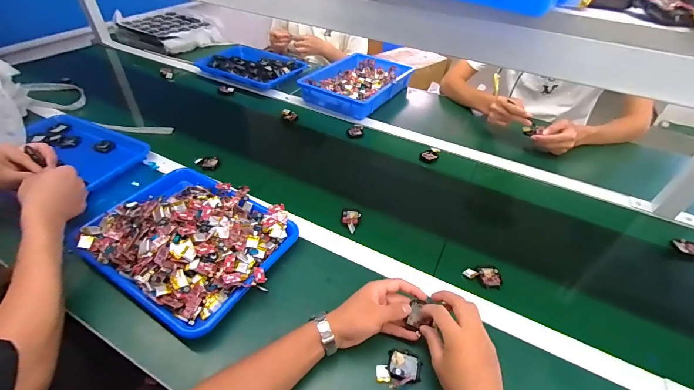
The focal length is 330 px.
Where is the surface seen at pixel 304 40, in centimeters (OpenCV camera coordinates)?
(-15.0, -54.2, 114.7)

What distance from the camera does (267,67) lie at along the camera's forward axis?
105.8cm

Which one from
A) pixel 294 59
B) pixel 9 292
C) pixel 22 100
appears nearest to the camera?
pixel 9 292

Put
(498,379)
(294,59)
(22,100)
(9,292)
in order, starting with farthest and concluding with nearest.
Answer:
(294,59), (22,100), (9,292), (498,379)

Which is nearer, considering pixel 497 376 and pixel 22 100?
pixel 497 376

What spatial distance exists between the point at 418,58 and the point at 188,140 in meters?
2.106

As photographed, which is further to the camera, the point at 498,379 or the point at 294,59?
the point at 294,59

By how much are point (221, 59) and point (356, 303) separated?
102.9 centimetres

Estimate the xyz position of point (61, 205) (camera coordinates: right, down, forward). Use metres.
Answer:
(-0.447, 0.016, 0.511)

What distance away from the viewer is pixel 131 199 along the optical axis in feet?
2.054

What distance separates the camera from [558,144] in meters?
0.801

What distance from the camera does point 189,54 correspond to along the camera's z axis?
1295 millimetres

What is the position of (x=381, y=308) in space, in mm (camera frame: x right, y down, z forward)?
(48, 156, 447)

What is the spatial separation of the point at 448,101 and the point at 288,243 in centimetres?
75.9

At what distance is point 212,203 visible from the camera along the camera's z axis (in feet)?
1.864

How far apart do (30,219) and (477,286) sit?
2.296 ft

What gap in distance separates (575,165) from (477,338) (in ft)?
2.261

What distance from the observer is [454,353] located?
39.4 cm

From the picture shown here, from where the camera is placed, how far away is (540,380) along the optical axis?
47.2 centimetres

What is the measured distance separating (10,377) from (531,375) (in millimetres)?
673

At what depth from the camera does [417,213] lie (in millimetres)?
832

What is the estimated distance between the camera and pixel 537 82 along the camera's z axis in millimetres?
1006

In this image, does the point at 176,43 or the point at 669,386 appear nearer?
the point at 669,386
